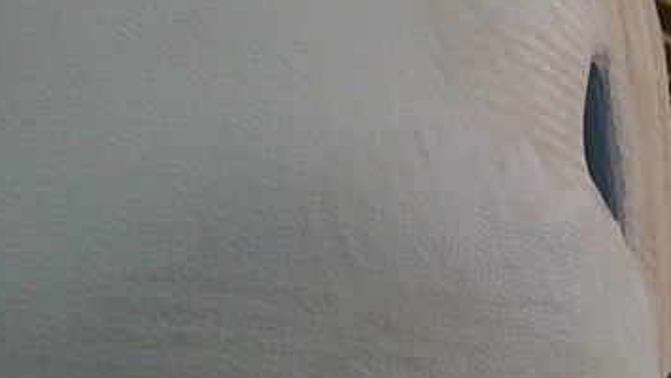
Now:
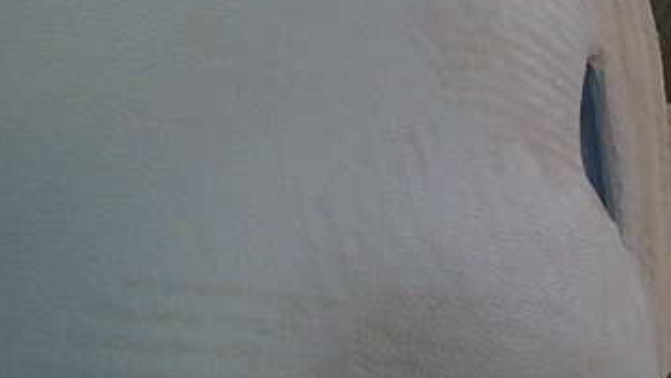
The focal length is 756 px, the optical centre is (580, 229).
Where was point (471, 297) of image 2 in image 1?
moved
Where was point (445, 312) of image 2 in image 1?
moved
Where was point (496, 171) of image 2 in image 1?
moved
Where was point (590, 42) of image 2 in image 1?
moved
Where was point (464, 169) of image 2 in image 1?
moved
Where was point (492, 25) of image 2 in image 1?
moved
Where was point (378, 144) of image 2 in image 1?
moved
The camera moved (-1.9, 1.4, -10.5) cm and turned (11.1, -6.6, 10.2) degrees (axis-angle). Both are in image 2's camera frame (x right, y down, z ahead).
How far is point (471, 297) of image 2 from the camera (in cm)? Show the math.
Same point in image 1: it moved, so can't triangulate
Depth: about 6.5 cm
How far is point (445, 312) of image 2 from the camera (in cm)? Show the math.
Same point in image 1: it moved, so can't triangulate
Depth: about 6.4 cm
